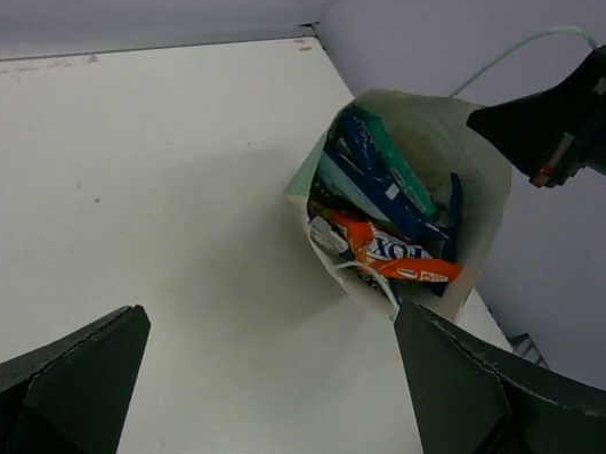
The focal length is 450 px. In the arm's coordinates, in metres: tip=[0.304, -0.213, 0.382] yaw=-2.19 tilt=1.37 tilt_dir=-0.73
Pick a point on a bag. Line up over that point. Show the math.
Bag: at (427, 128)
Spot straight below the gripper: (105, 448)
Error right in the picture ~ 0.244 m
Error up in the picture ~ 0.315 m
Picture right, in the arm's axes = (cos(yaw), sin(yaw)) = (cos(-2.19), sin(-2.19)) = (-0.580, -0.814)
Picture up, in the arm's axes = (-sin(yaw), cos(yaw)) = (0.814, -0.580)
Move = error right * picture right + error up * picture up = 0.244 * (-0.580, -0.814) + 0.315 * (0.814, -0.580) = (0.115, -0.381) m
New position = tip + move = (0.304, -0.213) + (0.115, -0.381) = (0.419, -0.594) m
Distance to move = sqrt(0.115**2 + (-0.381)**2) = 0.398 m
Lined up already (within 0.02 m)? 0.398 >= 0.02, so no
